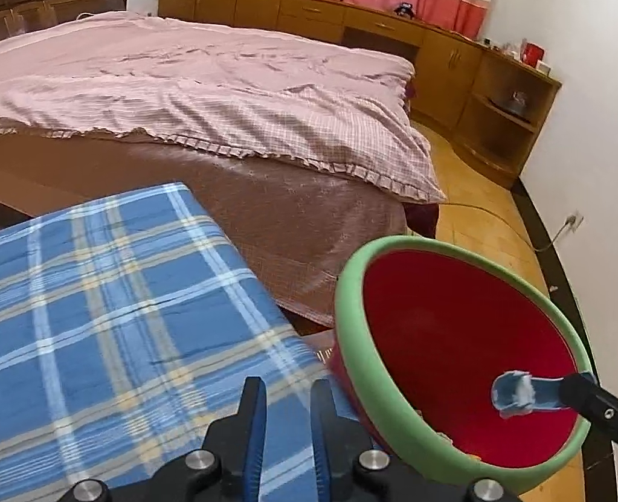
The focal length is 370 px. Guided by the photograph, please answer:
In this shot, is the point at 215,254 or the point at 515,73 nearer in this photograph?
the point at 215,254

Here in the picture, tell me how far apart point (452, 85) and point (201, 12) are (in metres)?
2.117

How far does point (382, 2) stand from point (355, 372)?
3.217 metres

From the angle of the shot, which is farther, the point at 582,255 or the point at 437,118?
the point at 437,118

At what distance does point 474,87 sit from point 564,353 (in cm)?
246.1

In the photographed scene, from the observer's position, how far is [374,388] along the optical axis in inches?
7.92

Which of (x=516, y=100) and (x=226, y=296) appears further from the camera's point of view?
(x=516, y=100)

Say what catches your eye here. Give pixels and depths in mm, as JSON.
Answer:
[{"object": "pink cover", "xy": [188, 94], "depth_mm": 777}, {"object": "blue plaid table", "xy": [54, 330], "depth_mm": 218}]

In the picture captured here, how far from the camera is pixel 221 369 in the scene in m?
0.226

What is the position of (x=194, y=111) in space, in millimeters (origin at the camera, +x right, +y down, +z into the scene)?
(-239, -302, 727)

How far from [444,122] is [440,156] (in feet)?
1.795

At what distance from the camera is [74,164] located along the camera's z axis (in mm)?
746

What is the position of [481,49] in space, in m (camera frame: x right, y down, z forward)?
(1.214, -1.457, 2.148)

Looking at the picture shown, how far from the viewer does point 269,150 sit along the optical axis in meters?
0.685

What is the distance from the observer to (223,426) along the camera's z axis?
8.8 centimetres

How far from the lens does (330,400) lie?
0.103m

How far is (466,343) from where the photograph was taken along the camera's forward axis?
382 millimetres

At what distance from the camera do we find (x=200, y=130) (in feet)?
2.316
